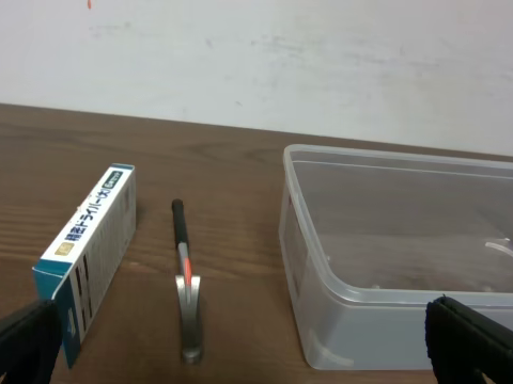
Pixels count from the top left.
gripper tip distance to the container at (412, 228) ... 363 mm
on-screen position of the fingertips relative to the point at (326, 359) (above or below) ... above
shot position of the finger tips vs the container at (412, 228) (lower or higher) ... lower
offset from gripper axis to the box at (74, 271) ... 109 mm left, 65 mm down
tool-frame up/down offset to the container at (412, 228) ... 145 mm down
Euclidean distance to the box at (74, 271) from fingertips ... 160 mm
